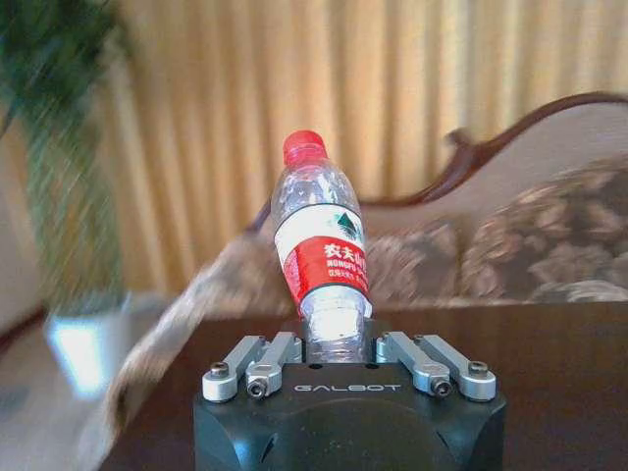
Under 10 ft from the camera, the spot at pixel 430,136? Answer yes or no. -> yes
Check which of the spot at pixel 532,241 and the spot at pixel 182,142 is farther from the camera. -> spot at pixel 182,142
Going by depth from the camera, is the spot at pixel 392,151 the nearer one relative to the spot at pixel 503,267? Answer yes or no. -> no
At what distance from the camera does the spot at pixel 437,134 appear (feet)? -> 6.7
Please report the distance between the lens and the spot at pixel 147,252. (Unit: feet) -> 7.5
